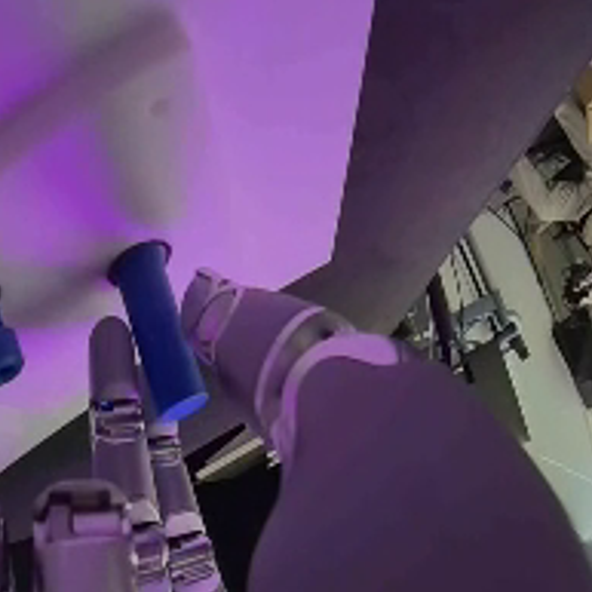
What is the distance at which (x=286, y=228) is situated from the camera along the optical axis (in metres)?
0.186

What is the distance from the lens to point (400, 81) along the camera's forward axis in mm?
146

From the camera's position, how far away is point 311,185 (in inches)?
6.65

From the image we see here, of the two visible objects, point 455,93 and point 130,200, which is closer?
point 130,200

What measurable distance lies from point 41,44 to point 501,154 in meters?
0.253

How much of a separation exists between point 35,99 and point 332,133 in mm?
99

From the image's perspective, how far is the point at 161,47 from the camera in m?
0.083

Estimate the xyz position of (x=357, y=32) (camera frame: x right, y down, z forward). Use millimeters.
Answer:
(18, -61, 115)

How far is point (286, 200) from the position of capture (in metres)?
0.167

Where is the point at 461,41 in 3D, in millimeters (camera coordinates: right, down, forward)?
(59, -77, 142)

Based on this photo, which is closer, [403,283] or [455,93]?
[455,93]

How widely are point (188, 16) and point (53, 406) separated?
0.165m

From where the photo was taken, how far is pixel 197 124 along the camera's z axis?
10.6 cm

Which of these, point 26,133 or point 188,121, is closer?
point 26,133

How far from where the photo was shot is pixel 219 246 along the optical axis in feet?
0.530

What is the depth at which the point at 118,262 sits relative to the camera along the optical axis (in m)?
0.123

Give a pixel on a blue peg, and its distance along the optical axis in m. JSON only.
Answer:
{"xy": [151, 326], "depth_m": 0.120}

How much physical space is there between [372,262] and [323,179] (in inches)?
5.65
